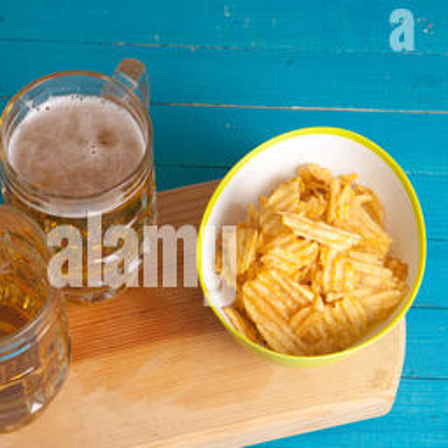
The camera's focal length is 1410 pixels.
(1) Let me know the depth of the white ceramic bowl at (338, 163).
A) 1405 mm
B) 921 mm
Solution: B)
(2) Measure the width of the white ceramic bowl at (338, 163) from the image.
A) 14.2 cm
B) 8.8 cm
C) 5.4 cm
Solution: A)
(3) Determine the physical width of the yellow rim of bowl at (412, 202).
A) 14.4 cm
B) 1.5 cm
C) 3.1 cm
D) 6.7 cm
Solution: A)
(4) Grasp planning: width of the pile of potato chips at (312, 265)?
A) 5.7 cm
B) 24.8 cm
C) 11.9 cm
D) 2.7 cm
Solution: C)
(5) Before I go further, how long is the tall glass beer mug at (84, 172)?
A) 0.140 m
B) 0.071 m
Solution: A)
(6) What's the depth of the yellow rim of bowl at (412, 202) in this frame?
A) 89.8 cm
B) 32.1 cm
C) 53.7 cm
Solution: A)
